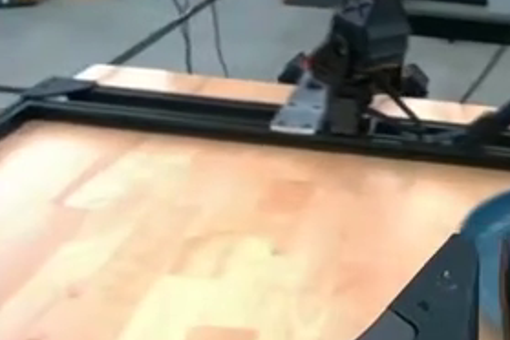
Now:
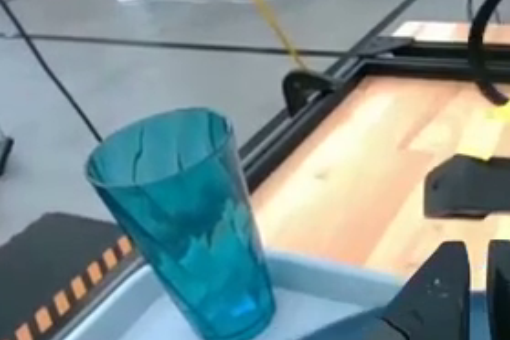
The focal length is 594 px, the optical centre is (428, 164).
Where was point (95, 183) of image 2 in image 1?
out of view
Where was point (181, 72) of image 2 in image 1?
out of view
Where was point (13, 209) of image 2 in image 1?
out of view
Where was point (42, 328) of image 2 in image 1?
out of view
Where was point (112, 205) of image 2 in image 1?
out of view
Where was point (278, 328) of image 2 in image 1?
out of view
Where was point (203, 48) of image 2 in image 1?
out of view
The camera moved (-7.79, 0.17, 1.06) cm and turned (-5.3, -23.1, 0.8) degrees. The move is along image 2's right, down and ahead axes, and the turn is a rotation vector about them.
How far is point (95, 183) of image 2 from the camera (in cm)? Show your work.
In image 1: out of view, so can't triangulate
Depth ≈ 34.2 cm
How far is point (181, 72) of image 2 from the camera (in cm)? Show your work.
In image 1: out of view, so can't triangulate
Depth ≈ 310.2 cm
